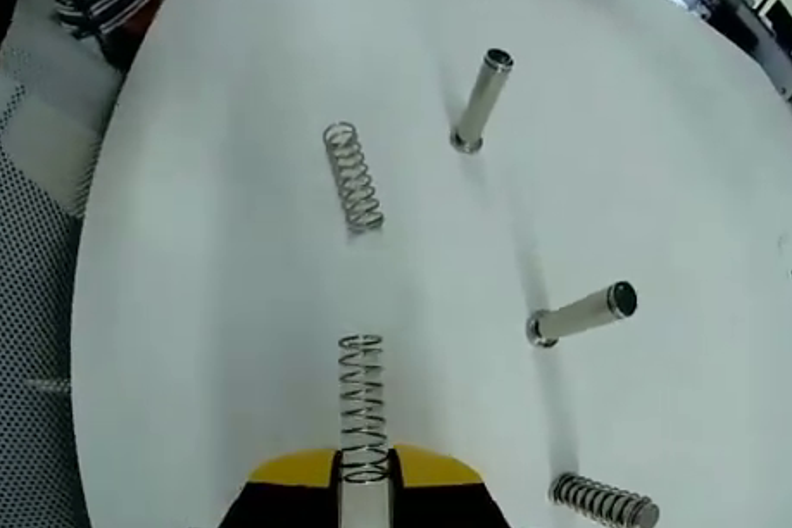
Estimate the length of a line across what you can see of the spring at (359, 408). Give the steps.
Actual size ~ 1.7 cm
Edge pixels: (341, 409), (384, 408)
Apparent size = sqrt((384 - 341)**2 + (409 - 408)**2) = 43 px
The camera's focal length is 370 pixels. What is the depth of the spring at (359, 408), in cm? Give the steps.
Depth = focal length * actual size / apparent size = 370 * 1.7 / 43 = 14.6 cm
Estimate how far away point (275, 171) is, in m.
0.166
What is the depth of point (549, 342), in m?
0.140
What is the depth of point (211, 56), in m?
0.193
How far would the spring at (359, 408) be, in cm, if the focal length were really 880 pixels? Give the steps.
Depth = focal length * actual size / apparent size = 880 * 1.7 / 43 = 34.8 cm
